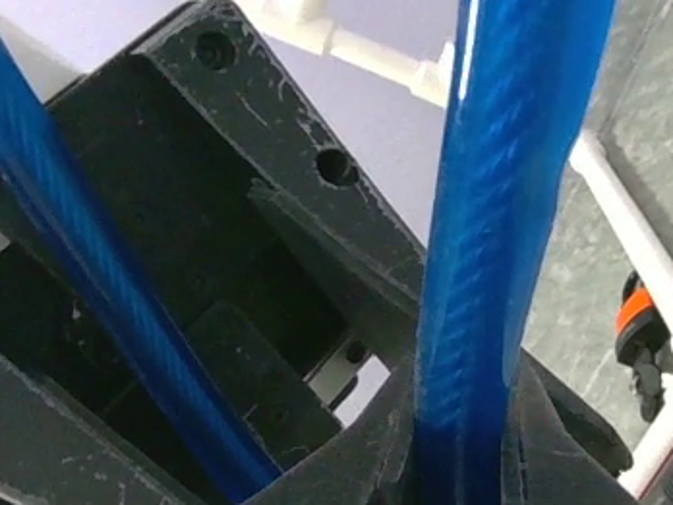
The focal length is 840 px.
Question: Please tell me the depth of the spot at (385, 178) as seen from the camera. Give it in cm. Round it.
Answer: 87 cm

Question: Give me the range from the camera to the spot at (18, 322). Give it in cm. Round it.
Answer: 16 cm

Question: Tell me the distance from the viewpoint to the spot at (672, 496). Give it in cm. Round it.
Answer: 46 cm

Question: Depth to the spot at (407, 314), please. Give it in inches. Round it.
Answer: 6 in

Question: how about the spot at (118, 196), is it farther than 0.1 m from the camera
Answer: Yes

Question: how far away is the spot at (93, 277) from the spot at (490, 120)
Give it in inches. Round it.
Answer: 4 in

